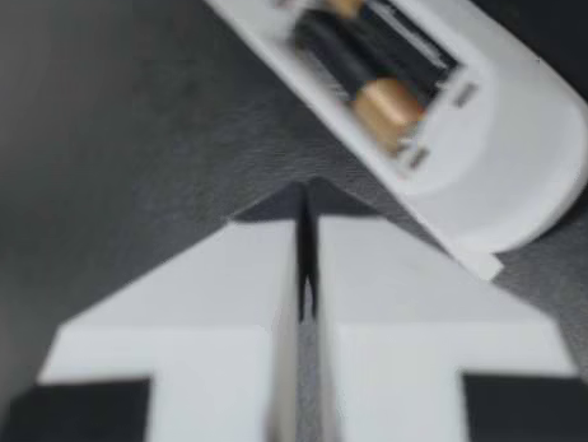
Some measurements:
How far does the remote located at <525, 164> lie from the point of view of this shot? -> about 188 mm
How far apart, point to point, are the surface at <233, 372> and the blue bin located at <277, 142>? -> not in view
